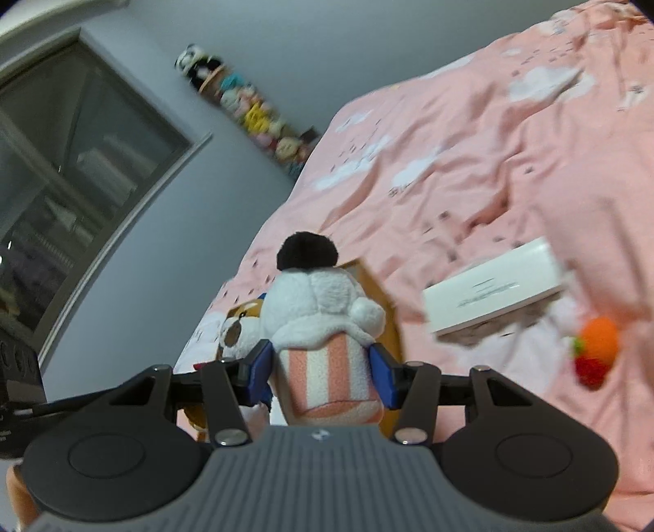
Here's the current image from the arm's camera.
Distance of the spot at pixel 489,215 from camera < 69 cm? yes
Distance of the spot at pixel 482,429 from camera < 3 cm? no
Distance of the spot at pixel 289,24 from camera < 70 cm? no
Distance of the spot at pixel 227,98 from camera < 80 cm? no
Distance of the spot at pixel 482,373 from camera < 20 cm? yes
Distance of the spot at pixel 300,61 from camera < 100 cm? no
